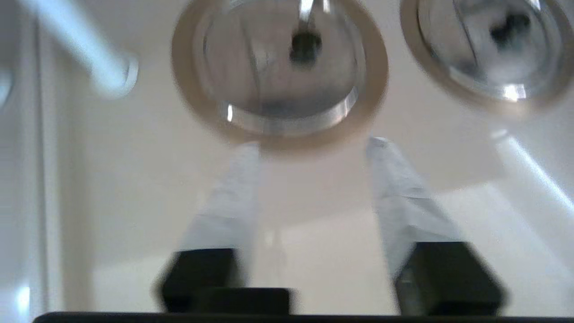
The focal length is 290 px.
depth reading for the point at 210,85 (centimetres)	39.9
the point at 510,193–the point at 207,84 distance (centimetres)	44.8
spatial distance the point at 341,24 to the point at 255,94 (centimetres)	18.0
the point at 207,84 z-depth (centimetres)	39.9
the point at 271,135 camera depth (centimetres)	38.9
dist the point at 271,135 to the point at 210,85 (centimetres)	10.9
